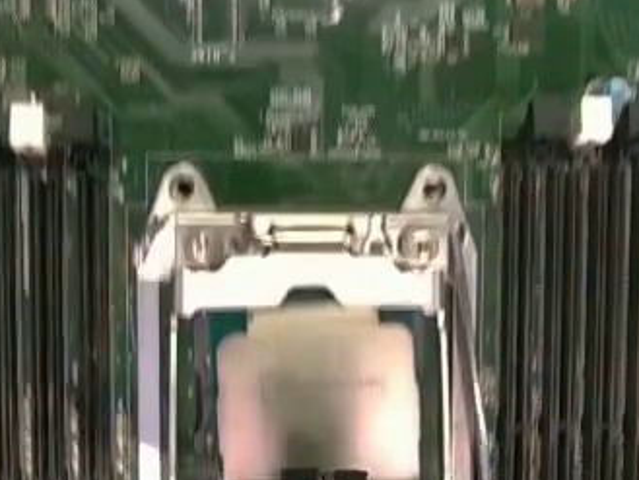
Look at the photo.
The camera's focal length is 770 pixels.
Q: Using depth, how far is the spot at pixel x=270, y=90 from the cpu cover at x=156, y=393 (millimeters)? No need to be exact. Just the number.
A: 71
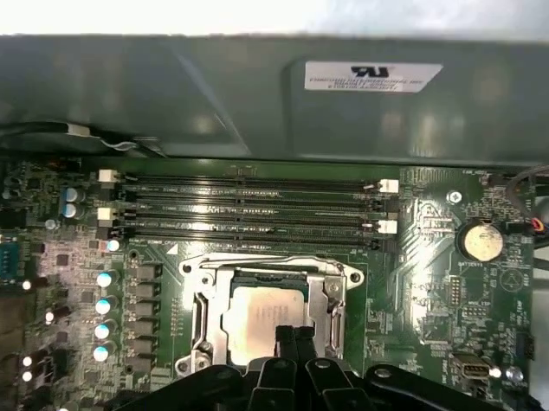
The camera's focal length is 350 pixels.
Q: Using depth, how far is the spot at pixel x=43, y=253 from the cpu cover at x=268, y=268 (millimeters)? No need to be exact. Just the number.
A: 132
